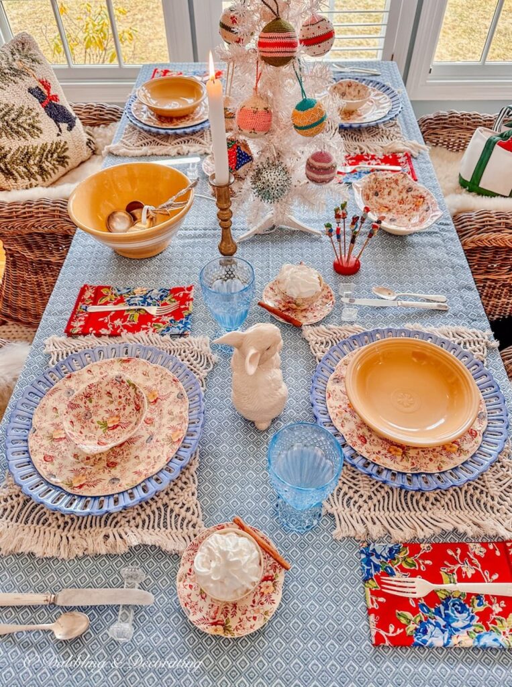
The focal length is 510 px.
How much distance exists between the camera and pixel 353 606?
68 centimetres

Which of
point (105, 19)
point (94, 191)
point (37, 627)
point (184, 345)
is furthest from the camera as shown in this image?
point (105, 19)

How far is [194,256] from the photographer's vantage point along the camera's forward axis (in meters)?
1.18

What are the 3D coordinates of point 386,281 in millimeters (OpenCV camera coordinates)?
(282, -134, 1099)

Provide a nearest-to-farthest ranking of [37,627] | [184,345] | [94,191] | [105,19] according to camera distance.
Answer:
[37,627] < [184,345] < [94,191] < [105,19]

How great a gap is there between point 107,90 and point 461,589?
2537 mm

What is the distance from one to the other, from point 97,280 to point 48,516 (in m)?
0.55

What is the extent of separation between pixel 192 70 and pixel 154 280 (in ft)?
3.52

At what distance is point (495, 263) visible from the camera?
4.48ft

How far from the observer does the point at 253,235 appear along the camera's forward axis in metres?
1.22

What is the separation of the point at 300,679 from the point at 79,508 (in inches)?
14.6

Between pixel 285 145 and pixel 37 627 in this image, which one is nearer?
pixel 37 627

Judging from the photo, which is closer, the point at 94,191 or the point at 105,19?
the point at 94,191

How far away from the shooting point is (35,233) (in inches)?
57.8

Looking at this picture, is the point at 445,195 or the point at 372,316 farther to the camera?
the point at 445,195

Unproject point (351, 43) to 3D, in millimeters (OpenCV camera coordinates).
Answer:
(429, -1348, 2293)

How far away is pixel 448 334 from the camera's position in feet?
3.23

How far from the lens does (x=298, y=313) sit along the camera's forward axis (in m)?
1.03

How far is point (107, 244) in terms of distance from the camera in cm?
109

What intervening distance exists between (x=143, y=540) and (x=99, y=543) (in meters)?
0.06

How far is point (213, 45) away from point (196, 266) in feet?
5.27

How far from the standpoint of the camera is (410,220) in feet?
4.07

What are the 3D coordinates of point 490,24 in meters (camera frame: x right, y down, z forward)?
(1.01, -1.38, 2.20)
